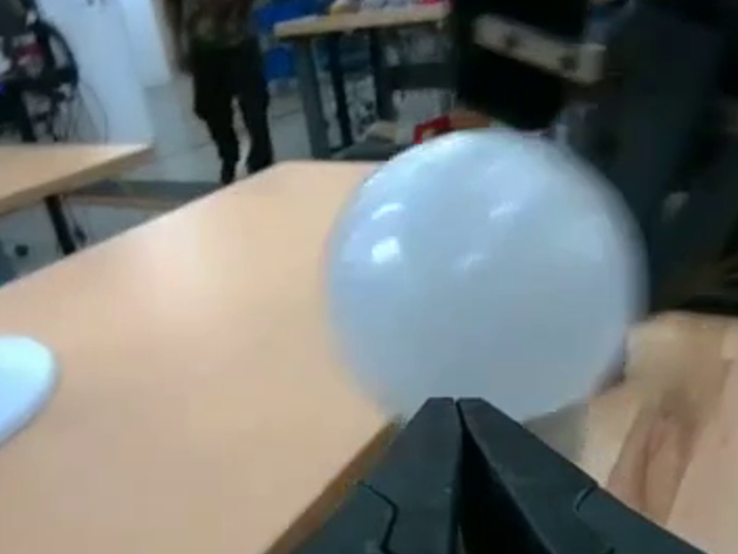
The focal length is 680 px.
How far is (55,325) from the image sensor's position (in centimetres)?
83.0

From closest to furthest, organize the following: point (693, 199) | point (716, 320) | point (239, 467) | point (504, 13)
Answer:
point (693, 199), point (504, 13), point (239, 467), point (716, 320)

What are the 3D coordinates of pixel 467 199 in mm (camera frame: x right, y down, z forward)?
(20, -15, 136)

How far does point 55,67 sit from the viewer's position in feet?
7.66

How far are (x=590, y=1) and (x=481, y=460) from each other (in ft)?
0.57

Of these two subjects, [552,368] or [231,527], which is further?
[231,527]

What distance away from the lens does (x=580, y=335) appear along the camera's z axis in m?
0.13

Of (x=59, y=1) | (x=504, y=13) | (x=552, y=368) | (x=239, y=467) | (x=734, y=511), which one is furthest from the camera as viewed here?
(x=59, y=1)

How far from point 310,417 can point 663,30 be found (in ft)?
1.48

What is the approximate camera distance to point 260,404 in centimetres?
59.6

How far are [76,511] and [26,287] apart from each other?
1.855 ft

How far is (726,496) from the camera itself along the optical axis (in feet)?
1.37

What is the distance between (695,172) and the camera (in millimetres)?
163

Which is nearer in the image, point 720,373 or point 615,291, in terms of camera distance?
point 615,291

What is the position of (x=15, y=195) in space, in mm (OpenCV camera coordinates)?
(-706, -162, 1384)

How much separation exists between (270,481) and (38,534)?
168 mm

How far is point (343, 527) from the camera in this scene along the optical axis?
0.06m

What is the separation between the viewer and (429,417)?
95 mm

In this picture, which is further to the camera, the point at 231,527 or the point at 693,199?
the point at 231,527

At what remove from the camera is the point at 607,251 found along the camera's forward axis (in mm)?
139

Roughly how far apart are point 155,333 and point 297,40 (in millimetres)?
2359

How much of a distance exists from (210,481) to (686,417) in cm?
36.4

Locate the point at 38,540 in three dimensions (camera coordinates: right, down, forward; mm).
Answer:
(-235, 187, 478)
